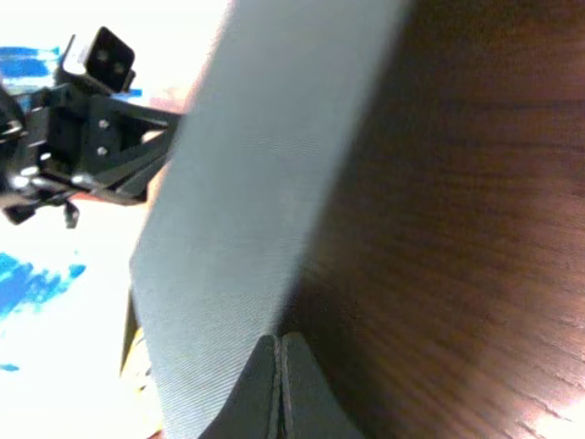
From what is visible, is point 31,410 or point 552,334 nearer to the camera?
point 552,334

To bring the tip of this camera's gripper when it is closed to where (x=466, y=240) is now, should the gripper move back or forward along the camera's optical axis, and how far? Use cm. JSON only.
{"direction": "forward", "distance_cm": 4.0}

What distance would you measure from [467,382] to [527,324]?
2.9 centimetres

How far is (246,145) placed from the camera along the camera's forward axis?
0.20 m

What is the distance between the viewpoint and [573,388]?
4.09 inches

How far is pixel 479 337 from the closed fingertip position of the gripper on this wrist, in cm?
7.2

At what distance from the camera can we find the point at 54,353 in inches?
46.43

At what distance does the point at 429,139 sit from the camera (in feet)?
0.50

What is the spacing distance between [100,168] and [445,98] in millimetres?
232

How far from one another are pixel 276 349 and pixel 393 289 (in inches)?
3.53

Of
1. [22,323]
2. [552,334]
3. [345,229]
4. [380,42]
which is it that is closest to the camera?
[552,334]

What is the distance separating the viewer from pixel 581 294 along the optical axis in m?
0.10

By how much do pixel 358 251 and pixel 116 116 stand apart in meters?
0.21

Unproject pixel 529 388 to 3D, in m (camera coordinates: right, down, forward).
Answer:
(0.066, 0.047, 0.113)

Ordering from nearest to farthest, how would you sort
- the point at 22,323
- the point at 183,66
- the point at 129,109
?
the point at 129,109 < the point at 183,66 < the point at 22,323

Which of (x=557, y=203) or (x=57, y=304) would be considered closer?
(x=557, y=203)

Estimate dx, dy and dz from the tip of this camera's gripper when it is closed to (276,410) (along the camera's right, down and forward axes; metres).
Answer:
(0.002, -0.003, -0.030)

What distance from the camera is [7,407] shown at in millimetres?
1159

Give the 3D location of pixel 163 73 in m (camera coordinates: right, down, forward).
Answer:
(-0.239, -0.271, 0.721)

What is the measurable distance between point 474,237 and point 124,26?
110.4 cm

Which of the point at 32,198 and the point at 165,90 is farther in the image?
the point at 165,90

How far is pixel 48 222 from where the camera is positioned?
109.1cm

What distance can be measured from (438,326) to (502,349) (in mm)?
24

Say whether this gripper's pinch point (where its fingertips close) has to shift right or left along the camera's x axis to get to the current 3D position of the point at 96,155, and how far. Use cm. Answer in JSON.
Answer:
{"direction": "left", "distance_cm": 13.6}

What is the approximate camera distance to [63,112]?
0.27 metres

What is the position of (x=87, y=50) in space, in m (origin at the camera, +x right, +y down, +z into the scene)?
(-0.156, -0.128, 0.291)

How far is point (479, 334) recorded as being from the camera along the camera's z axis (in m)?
0.13
